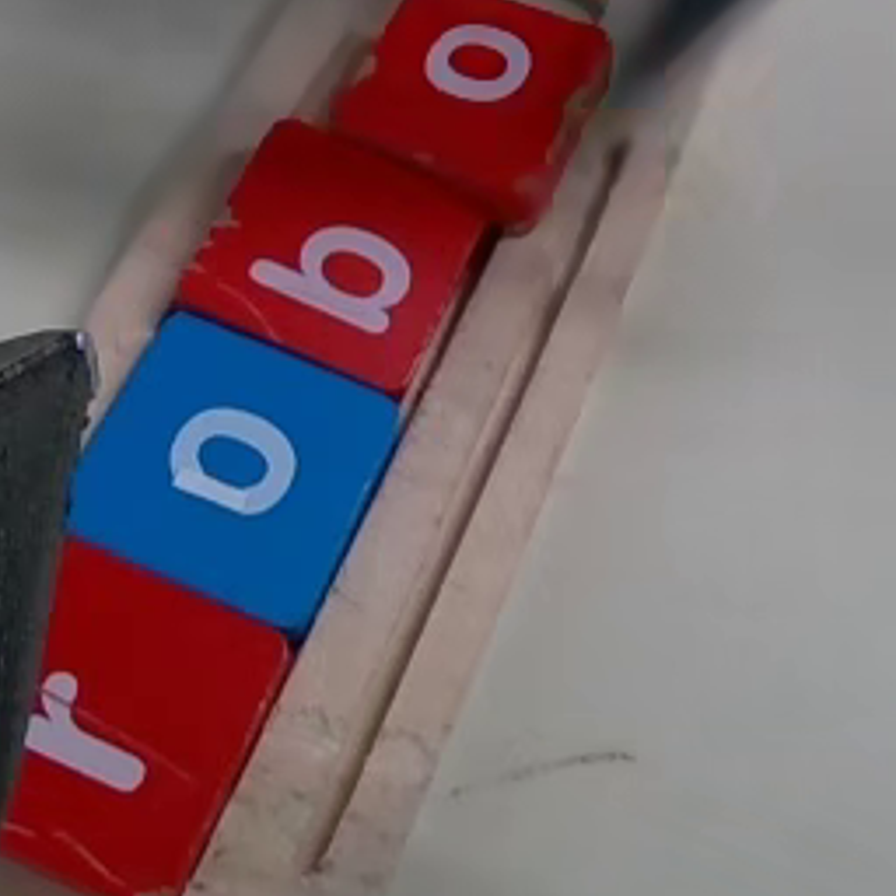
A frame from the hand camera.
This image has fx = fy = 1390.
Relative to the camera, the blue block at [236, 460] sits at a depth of 158 millimetres.
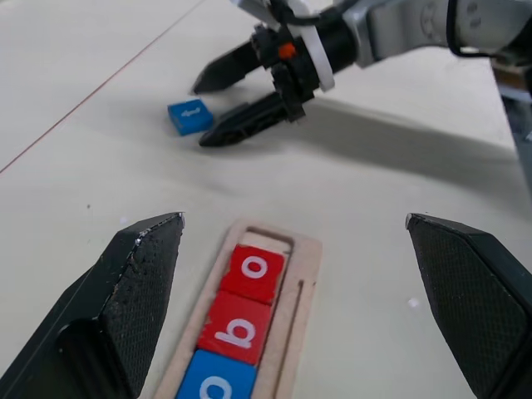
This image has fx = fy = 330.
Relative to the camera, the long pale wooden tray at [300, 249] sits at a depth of 200 millimetres.
